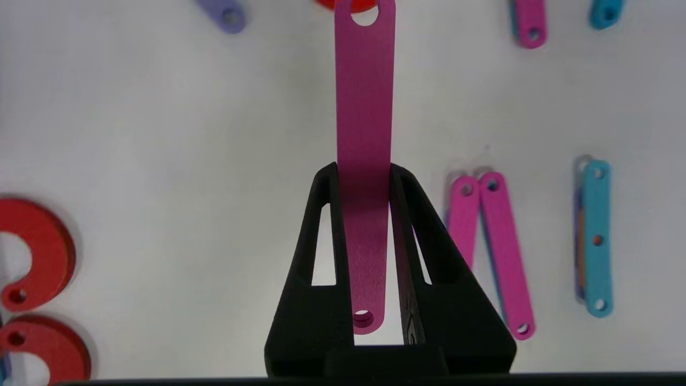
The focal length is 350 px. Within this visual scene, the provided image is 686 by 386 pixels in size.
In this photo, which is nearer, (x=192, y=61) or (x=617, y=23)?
(x=192, y=61)

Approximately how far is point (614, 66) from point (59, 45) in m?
0.376

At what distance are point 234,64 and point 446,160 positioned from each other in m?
0.157

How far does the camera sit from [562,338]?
0.270 m

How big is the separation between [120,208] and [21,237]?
0.056 meters

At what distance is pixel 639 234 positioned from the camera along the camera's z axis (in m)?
0.269

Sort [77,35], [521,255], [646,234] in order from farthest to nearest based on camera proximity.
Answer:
[646,234] → [521,255] → [77,35]

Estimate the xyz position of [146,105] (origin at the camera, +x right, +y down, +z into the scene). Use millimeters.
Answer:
(-122, -54, 217)

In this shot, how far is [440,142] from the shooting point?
0.794 ft

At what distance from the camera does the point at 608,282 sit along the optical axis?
0.260 meters

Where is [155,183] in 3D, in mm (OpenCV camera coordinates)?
(-118, -5, 222)

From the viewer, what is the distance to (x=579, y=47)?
0.814ft

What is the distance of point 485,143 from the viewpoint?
24.6 cm

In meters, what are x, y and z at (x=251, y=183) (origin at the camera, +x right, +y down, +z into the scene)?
(-0.059, -0.004, 0.229)

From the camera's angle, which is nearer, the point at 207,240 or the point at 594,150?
the point at 207,240

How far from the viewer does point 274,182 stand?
0.231 m

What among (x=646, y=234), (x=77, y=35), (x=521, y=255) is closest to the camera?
(x=77, y=35)

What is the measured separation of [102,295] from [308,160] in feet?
0.528

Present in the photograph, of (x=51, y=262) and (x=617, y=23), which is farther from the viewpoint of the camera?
(x=617, y=23)

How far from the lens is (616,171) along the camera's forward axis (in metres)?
0.261

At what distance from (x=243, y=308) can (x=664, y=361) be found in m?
0.342

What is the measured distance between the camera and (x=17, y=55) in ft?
0.676

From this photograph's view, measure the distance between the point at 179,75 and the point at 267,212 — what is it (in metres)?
0.103
